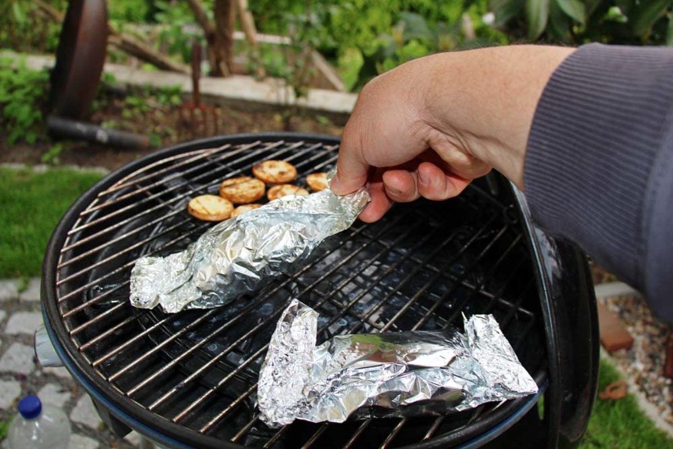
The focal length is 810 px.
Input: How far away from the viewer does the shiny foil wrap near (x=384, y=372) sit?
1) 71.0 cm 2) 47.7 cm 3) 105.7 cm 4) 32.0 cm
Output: 1
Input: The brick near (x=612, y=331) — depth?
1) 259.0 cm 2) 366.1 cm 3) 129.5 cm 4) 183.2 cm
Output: 3
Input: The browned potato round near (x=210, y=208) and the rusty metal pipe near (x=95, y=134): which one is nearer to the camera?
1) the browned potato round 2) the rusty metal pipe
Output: 1
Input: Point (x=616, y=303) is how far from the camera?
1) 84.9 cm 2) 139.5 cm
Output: 2
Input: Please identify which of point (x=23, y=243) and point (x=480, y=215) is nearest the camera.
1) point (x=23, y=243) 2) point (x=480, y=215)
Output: 2
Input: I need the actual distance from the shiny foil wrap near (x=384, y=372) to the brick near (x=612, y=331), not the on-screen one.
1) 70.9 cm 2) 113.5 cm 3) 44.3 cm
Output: 1
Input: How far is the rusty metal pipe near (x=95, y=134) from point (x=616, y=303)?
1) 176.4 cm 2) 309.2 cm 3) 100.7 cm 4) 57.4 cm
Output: 3
